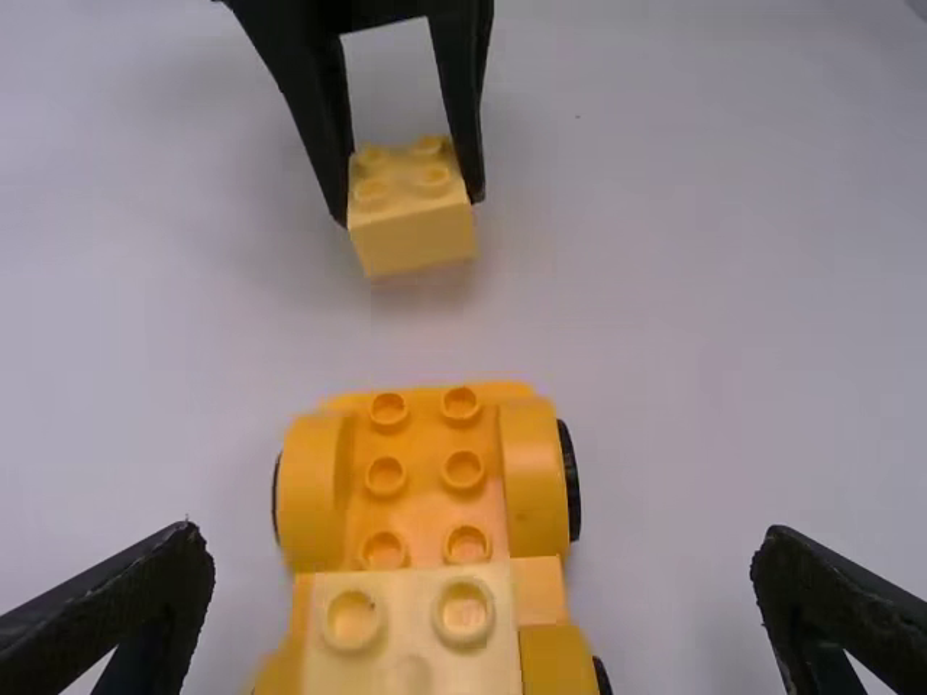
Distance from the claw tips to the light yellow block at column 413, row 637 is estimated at 0.017 m.
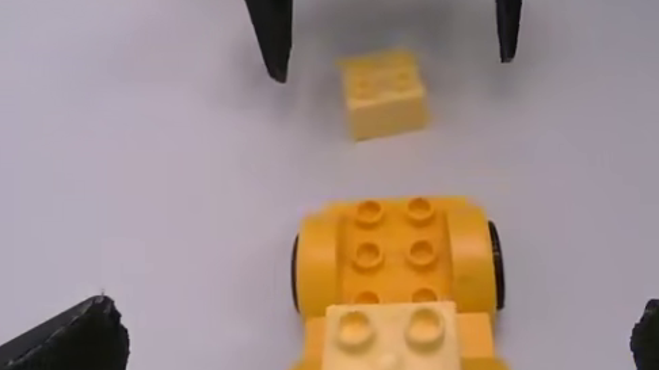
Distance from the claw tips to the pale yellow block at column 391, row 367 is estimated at 0.028 m.
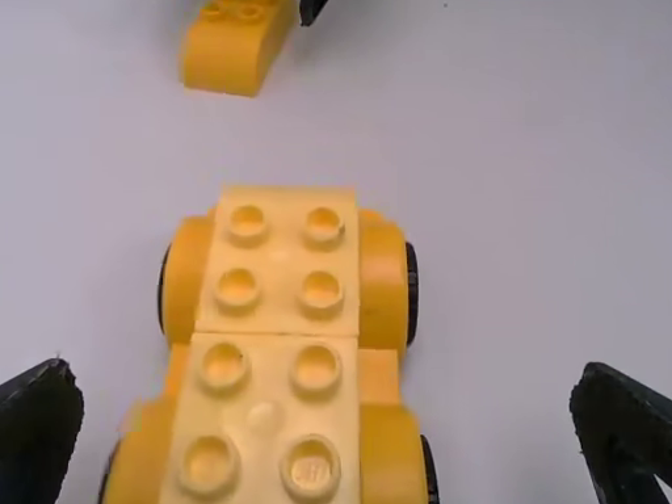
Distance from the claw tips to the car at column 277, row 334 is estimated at 0.014 m.
